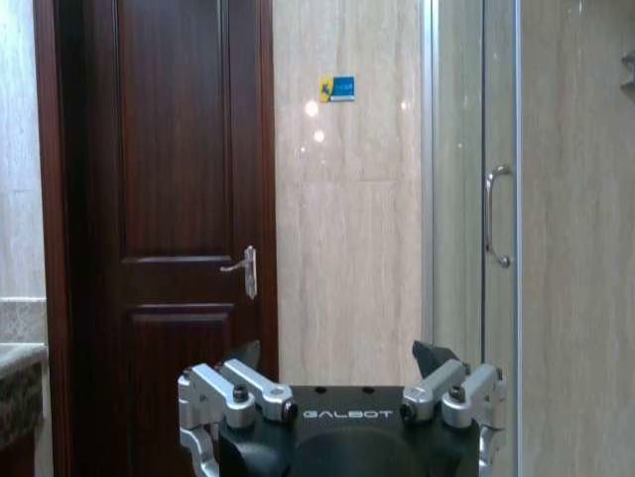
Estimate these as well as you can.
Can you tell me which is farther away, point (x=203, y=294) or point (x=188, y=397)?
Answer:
point (x=203, y=294)
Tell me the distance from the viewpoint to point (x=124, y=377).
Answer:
approx. 123.2 centimetres
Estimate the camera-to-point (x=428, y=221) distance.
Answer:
approx. 106.0 centimetres
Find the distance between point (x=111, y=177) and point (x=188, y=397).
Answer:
approx. 132.3 centimetres
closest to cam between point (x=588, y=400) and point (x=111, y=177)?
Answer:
point (x=588, y=400)
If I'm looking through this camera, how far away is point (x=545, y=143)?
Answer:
approx. 107.5 centimetres
